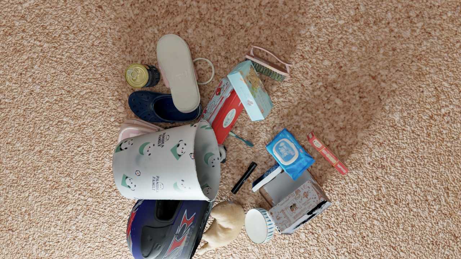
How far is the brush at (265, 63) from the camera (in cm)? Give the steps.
Opposite edges: (247, 53), (289, 77)
Physical span across the view ≈ 14.7 cm
Span in the image = √((289 − 247)² + (77 − 53)²) = 48 px
Focal length ≈ 330 px
Distance = focal length × physical span / span in the image = 330 × 14.7 / 48 = 101.1 cm
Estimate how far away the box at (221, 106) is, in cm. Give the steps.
Opposite edges: (226, 77), (218, 143)
Physical span across the view ≈ 21.6 cm
Span in the image = √((226 − 218)² + (143 − 77)²) = 66 px
Distance = focal length × physical span / span in the image = 330 × 21.6 / 66 = 108.0 cm
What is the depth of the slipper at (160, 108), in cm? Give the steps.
Opposite edges: (128, 103), (201, 114)
Physical span across the view ≈ 23.9 cm
Span in the image = √((201 − 128)² + (114 − 103)²) = 74 px
Distance = focal length × physical span / span in the image = 330 × 23.9 / 74 = 106.6 cm
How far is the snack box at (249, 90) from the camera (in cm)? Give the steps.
Opposite edges: (237, 65), (264, 119)
Physical span across the view ≈ 18.5 cm
Span in the image = √((264 − 237)² + (119 − 65)²) = 60 px
Distance = focal length × physical span / span in the image = 330 × 18.5 / 60 = 101.8 cm
